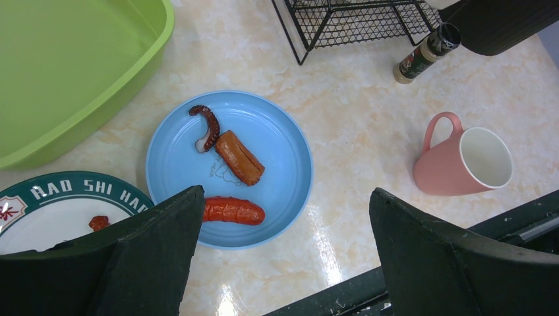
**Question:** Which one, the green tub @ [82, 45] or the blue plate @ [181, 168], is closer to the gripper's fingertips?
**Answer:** blue plate

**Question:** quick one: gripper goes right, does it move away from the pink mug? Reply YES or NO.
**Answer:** NO.

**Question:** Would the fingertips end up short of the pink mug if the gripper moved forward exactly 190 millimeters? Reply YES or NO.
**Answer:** NO.

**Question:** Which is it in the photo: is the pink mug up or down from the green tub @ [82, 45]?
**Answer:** down

